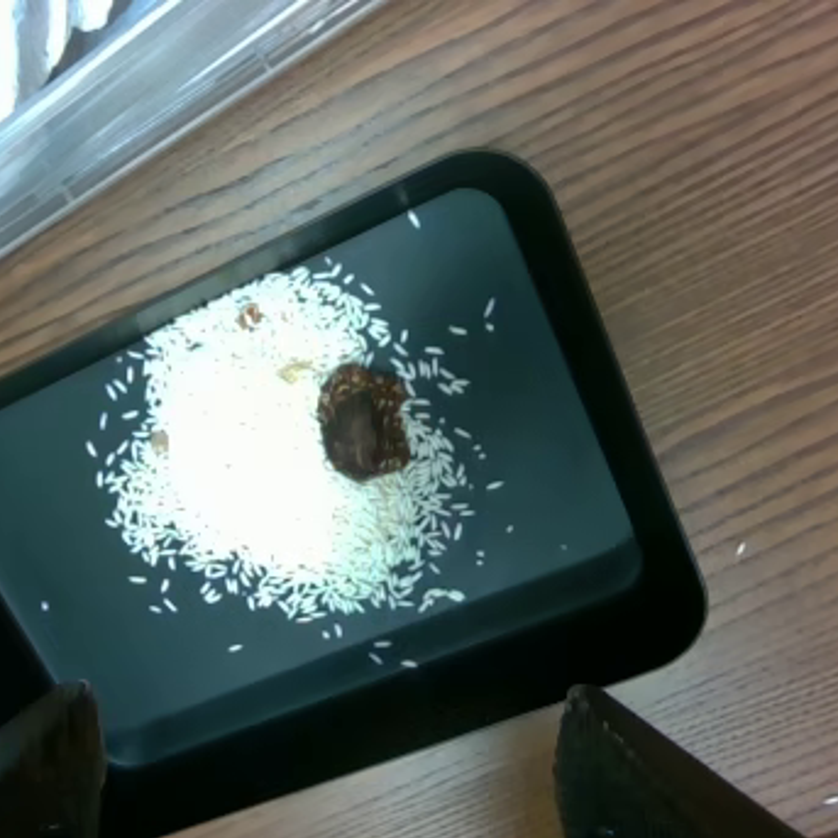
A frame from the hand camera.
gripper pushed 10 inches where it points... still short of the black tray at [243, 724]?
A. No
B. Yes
A

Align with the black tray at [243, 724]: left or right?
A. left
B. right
A

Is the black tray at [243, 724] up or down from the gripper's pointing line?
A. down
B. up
A

